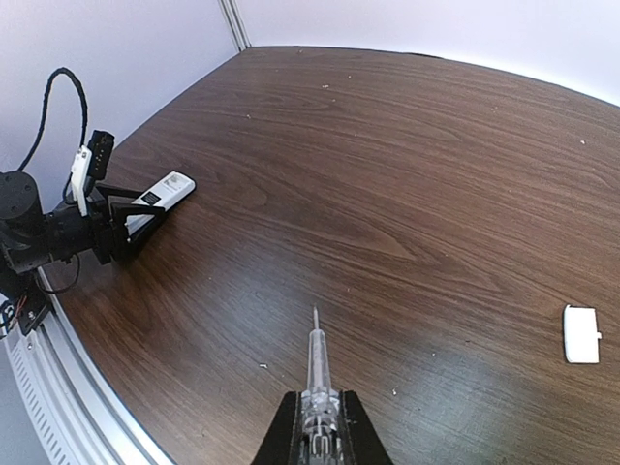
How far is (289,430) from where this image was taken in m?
0.07

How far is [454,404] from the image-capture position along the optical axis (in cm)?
20.3

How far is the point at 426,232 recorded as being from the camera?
302 millimetres

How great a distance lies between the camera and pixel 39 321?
33.3 centimetres

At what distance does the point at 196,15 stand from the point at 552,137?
0.81 m

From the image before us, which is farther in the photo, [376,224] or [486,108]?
[486,108]

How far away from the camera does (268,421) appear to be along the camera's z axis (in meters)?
0.23

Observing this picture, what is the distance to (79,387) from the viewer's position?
0.27 m

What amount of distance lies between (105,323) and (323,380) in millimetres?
329

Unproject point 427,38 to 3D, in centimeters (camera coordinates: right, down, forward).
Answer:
(21.6, -36.8, 53.0)

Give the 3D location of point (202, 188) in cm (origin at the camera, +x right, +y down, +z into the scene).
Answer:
(-14.9, -5.6, 41.9)

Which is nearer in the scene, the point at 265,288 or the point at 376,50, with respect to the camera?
the point at 265,288

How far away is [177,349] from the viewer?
28.0 centimetres

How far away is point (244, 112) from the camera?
1.727 ft

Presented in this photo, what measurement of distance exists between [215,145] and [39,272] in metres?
0.36

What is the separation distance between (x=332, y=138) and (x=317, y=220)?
0.461 feet

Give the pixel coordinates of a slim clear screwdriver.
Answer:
[317, 357]

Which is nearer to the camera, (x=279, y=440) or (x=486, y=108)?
(x=279, y=440)
